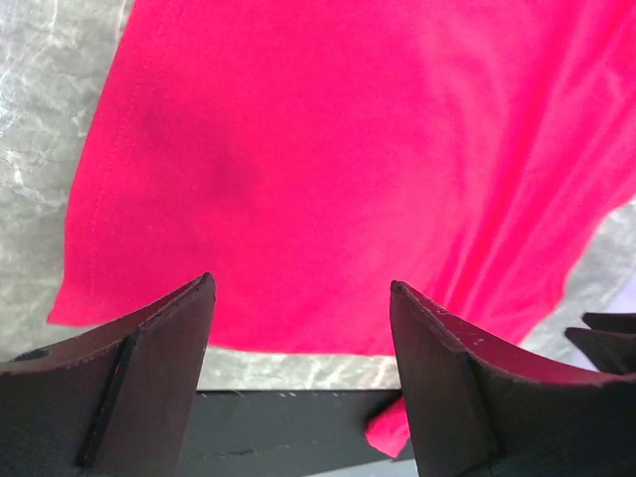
From where this photo was taken, how far away is the spot at pixel (x=118, y=126)? Give it in centimeters. Digits only.
=> 18.0
how far away is the red fabric @ (x=328, y=150) from the spot at pixel (x=59, y=34)
Give it in centimeters. Digits only.
=> 14.4
I'm trying to tell which is farther from the camera, the spot at pixel (x=101, y=379) or the red fabric @ (x=328, y=150).
=> red fabric @ (x=328, y=150)
What's the distance to the spot at pixel (x=131, y=273) from the camera position? Give it in centimeters. Digits only.
=> 21.7
Determine the distance from the spot at pixel (x=131, y=273) to the spot at pixel (x=101, y=379). Give it in centimeters. Digits only.
=> 15.8
Which is more close to camera, the spot at pixel (x=48, y=23) or the spot at pixel (x=528, y=197)?
=> spot at pixel (x=48, y=23)
How much distance separates the camera from the spot at pixel (x=623, y=176)? Give it in centimeters. Digits only.
=> 44.6
